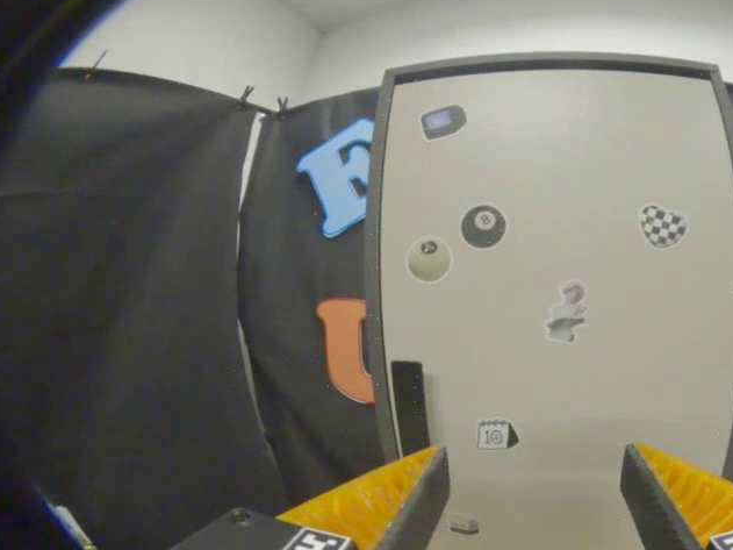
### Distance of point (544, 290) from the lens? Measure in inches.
12 inches

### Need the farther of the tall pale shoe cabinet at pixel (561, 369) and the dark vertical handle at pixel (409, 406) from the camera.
the dark vertical handle

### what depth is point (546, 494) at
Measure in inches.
11 inches

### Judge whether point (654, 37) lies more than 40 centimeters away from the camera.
yes

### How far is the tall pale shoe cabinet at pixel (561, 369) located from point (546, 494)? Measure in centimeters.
16 centimeters

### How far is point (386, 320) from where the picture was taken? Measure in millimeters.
370 millimeters

